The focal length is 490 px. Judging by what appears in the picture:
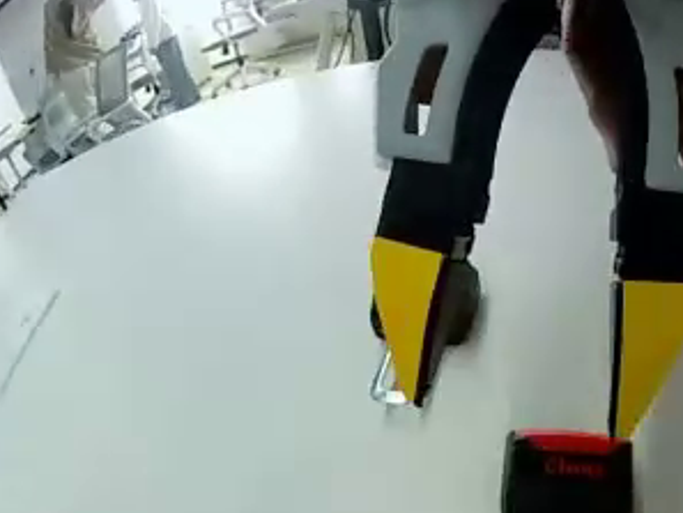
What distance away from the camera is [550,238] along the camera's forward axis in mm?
273

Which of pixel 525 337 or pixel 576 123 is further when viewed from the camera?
pixel 576 123

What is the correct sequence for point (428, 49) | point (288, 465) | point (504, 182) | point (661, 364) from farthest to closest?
point (504, 182)
point (288, 465)
point (428, 49)
point (661, 364)

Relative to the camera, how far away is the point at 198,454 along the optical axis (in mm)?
225

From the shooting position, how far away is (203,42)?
3.657m

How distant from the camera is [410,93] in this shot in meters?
0.128

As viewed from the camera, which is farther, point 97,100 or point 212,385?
point 97,100

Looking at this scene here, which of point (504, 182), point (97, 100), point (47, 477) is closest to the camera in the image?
point (47, 477)

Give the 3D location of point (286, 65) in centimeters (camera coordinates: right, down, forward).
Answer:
(-44.6, -136.5, 329.0)

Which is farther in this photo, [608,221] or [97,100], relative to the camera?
[97,100]

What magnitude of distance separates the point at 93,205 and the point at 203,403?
0.418 metres

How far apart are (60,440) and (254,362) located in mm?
149

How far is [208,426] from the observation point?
23.6 centimetres

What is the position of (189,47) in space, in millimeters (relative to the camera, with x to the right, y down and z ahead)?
(-1260, -1704, 3521)

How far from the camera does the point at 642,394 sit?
102 mm

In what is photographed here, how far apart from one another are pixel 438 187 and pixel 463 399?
0.118 m

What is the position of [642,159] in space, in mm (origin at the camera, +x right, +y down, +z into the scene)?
(70, -28, 102)

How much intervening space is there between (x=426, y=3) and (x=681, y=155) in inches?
3.10

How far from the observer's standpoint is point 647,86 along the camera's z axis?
101 mm

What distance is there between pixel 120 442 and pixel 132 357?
6.4cm

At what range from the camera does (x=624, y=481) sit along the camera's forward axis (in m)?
0.131

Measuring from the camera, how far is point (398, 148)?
0.424 feet

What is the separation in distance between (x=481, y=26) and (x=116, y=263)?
379 mm
